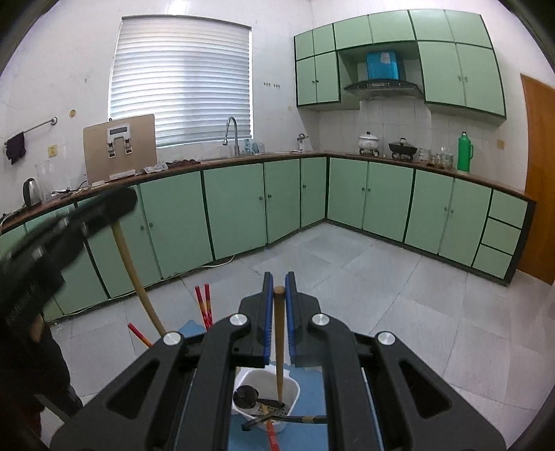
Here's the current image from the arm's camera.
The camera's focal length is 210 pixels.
The surface at (294,264) is further than the surface at (168,176) by how much, in metres? Digits only. 0.46
Of the two, the surface at (313,193) and the surface at (195,128), which one is farther back? surface at (313,193)
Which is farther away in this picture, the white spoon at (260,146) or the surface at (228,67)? not found
What's the depth of the white utensil holder at (293,385) in this frame, in metres? Digits only. 0.21
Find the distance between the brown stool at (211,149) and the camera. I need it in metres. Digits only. not visible
